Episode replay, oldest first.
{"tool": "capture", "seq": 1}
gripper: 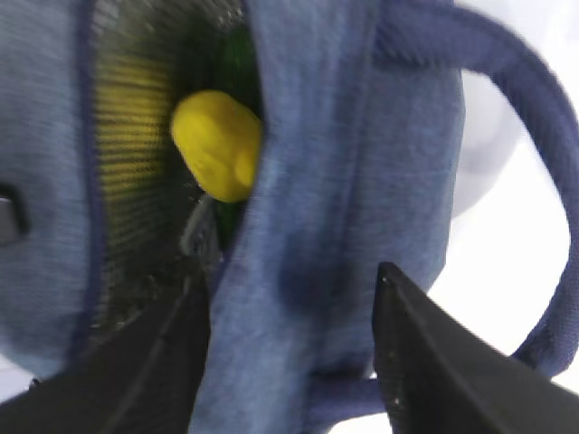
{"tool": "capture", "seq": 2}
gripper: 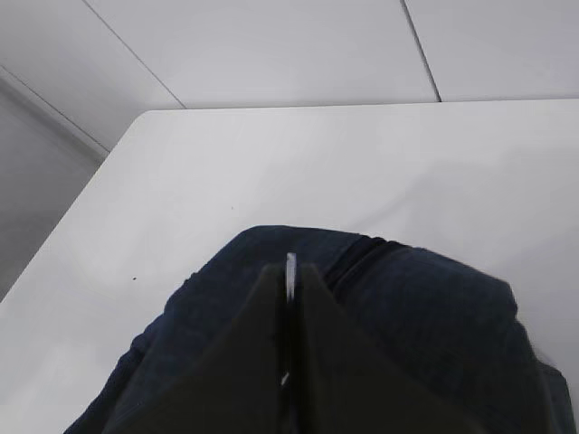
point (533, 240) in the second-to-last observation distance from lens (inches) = 9.7
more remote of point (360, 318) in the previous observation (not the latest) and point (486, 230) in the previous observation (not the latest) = point (486, 230) in the previous observation (not the latest)
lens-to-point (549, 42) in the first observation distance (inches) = 9.5
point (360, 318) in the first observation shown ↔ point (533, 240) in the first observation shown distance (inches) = 6.1
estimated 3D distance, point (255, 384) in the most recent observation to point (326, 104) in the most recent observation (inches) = 17.5
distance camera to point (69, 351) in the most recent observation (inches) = 19.5
